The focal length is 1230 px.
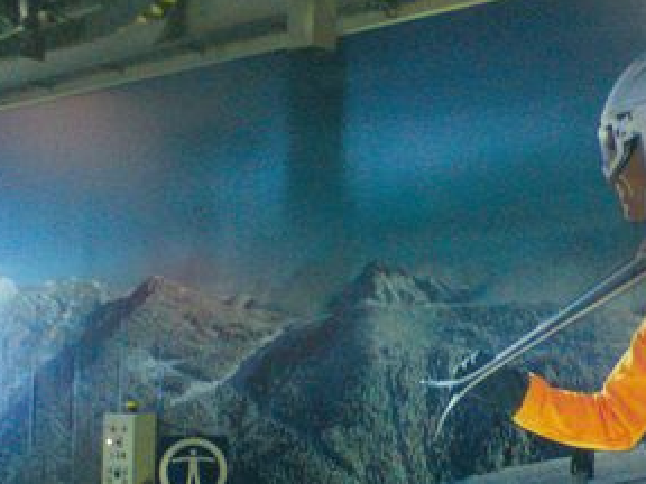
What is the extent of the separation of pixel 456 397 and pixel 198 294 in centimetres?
222

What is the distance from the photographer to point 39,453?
9.29 metres

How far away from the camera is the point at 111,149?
9.05m

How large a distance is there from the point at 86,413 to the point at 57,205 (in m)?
1.61

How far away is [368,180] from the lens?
737 cm

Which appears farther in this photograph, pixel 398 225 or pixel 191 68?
pixel 191 68

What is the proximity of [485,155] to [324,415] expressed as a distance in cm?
191

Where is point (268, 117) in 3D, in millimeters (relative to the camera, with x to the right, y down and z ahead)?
(-348, -794, 7996)

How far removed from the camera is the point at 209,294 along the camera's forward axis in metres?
8.17

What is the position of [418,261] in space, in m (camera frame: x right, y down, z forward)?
(0.55, 0.11, 7.04)

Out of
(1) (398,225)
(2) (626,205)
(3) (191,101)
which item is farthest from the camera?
(3) (191,101)

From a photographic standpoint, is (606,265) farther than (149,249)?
No

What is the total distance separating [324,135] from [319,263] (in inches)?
31.2

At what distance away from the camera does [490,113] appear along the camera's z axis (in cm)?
679

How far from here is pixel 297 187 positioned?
779cm

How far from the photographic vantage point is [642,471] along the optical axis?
5.88 m

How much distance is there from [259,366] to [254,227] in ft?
2.94

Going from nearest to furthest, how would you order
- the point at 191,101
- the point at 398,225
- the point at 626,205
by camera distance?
the point at 626,205 < the point at 398,225 < the point at 191,101

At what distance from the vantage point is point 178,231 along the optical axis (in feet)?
27.8

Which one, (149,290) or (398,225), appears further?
(149,290)

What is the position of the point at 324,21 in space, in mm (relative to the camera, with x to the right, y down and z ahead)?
(8, -877, 4973)

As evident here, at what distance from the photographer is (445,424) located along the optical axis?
22.3ft

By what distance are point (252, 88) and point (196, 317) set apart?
61.1 inches
